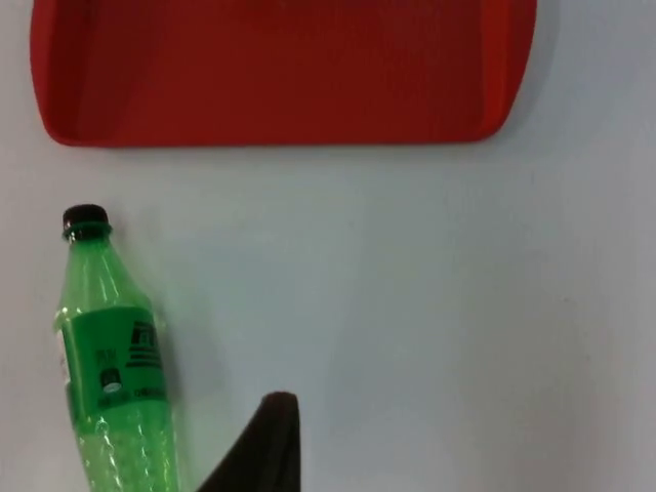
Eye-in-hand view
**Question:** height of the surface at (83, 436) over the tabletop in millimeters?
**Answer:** about 57 millimetres

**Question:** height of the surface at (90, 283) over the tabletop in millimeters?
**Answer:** about 47 millimetres

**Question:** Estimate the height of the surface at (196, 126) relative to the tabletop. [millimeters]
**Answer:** about 0 millimetres

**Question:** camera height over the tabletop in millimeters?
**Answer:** about 408 millimetres

